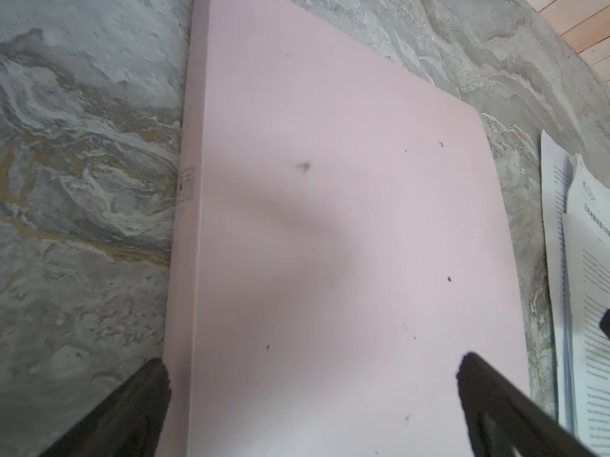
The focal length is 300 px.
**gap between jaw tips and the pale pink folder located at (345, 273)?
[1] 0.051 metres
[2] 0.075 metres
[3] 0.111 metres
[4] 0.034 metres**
1

